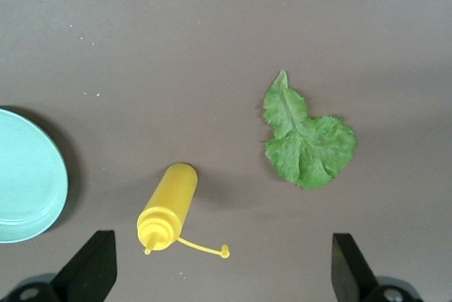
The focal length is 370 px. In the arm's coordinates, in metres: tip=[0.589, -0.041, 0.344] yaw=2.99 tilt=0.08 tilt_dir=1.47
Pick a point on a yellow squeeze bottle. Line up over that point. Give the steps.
Yellow squeeze bottle: at (161, 220)
Where the gripper would land: (240, 102)
Offset right in the image ~ -0.081 m
Offset up in the image ~ -0.097 m
Image right, in the arm's axes = (cos(yaw), sin(yaw)) = (cos(2.99), sin(2.99)) = (-0.989, 0.151)
Image up, in the arm's axes = (-sin(yaw), cos(yaw)) = (-0.151, -0.989)
Move = offset right * image right + offset up * image up = -0.081 * (-0.989, 0.151) + (-0.097) * (-0.151, -0.989) = (0.095, 0.084) m
Goal = tip + move = (0.589, -0.041) + (0.095, 0.084) = (0.684, 0.043) m
Distance to move = sqrt(0.095**2 + 0.084**2) = 0.127 m
Lined up before the move (within 0.02 m)? 0.127 >= 0.02, so no
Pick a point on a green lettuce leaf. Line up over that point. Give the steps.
Green lettuce leaf: at (309, 149)
Where the gripper would land: (240, 102)
Offset right in the image ~ 0.095 m
Offset up in the image ~ -0.064 m
Image right, in the arm's axes = (cos(yaw), sin(yaw)) = (cos(2.99), sin(2.99)) = (-0.989, 0.151)
Image up, in the arm's axes = (-sin(yaw), cos(yaw)) = (-0.151, -0.989)
Move = offset right * image right + offset up * image up = 0.095 * (-0.989, 0.151) + (-0.064) * (-0.151, -0.989) = (-0.084, 0.078) m
Goal = tip + move = (0.589, -0.041) + (-0.084, 0.078) = (0.505, 0.037) m
Distance to move = sqrt((-0.084)**2 + 0.078**2) = 0.115 m
Lined up before the move (within 0.02 m)? 0.115 >= 0.02, so no
